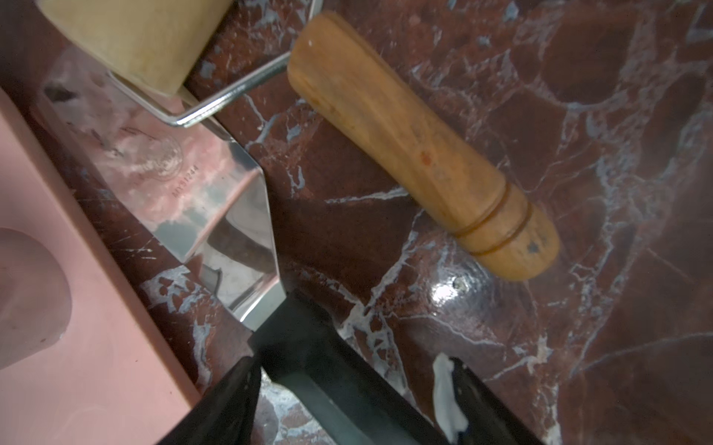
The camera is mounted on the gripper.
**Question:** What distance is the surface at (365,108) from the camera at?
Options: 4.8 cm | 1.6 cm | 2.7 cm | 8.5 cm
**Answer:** 8.5 cm

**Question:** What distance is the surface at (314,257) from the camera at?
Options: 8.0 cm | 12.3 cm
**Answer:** 12.3 cm

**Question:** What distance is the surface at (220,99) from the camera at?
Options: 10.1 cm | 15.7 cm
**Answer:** 10.1 cm

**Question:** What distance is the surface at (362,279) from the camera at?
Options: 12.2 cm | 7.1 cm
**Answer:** 12.2 cm

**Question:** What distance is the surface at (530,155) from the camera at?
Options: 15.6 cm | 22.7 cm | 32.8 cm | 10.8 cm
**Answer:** 10.8 cm

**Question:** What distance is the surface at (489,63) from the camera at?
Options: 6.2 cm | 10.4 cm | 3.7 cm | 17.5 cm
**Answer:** 10.4 cm

